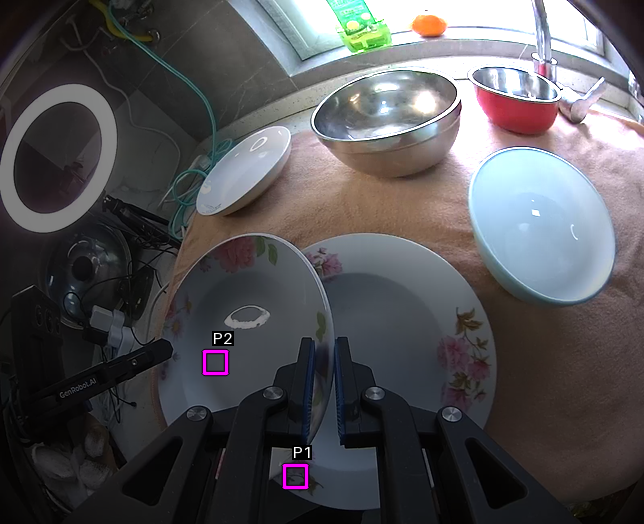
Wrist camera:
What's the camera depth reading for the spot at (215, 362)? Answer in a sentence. The camera is separated from the spot at (215, 362) by 18.6 cm.
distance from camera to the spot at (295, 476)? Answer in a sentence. The distance from the camera to the spot at (295, 476) is 13.9 cm.
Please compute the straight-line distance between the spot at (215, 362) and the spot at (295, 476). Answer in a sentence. The estimated distance from the spot at (295, 476) to the spot at (215, 362) is 11.3 cm.
